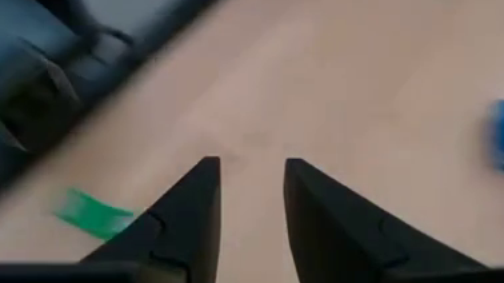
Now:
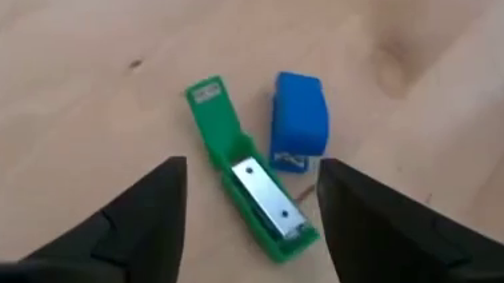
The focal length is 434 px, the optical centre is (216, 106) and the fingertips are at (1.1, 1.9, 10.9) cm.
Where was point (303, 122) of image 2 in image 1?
out of view
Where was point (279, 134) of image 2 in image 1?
out of view
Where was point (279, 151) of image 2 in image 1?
out of view
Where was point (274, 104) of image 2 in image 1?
[500, 125]
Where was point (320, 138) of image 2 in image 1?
out of view
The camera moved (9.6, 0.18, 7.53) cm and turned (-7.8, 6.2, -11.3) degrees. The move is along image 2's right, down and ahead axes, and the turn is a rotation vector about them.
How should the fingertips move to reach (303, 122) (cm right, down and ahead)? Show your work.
Match in image 1: out of view, so can't triangulate
Estimated depth: about 15.8 cm
Right of the camera = (x - centre x) * depth / focal length = (303 - 216) * 15.8 / 434 = 3.2 cm
Down from the camera = (y - centre y) * depth / focal length = (122 - 106) * 15.8 / 434 = 0.6 cm
Offset = (right, down, depth) - fingertips = (3.2, 0.6, 15.8) - (1.1, 1.9, 10.9) = (2.1, -1.3, 4.9) cm
Would the fingertips close on that exact spot? no
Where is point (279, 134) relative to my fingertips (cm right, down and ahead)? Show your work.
Match in image 1: out of view, so can't triangulate
Estimated depth: about 16.0 cm
Right of the camera = (x - centre x) * depth / focal length = (279 - 216) * 16.0 / 434 = 2.3 cm
Down from the camera = (y - centre y) * depth / focal length = (134 - 106) * 16.0 / 434 = 1.0 cm
Offset = (right, down, depth) - fingertips = (2.3, 1.0, 16.0) - (1.1, 1.9, 10.9) = (1.2, -0.9, 5.1) cm
Would the fingertips close on that exact spot? no
